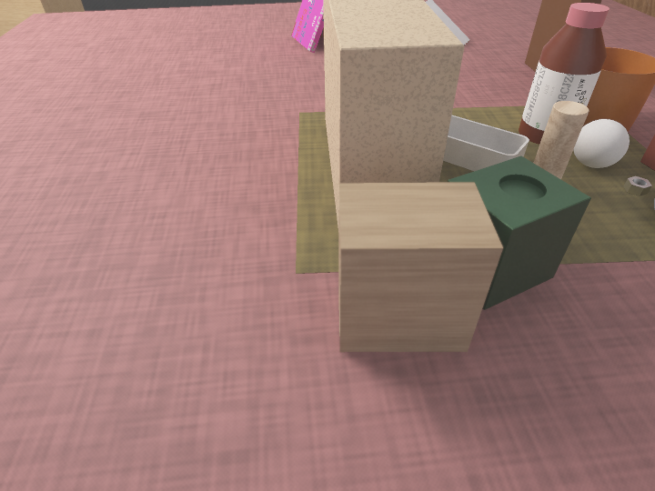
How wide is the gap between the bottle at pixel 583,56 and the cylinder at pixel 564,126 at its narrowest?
6.3 centimetres

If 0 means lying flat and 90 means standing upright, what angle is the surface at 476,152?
90 deg

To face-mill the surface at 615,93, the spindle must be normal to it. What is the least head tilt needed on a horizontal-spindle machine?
1 deg

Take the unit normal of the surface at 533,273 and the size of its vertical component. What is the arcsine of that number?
0 deg

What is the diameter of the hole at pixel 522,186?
2.7 centimetres

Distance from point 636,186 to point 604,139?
4.8 centimetres

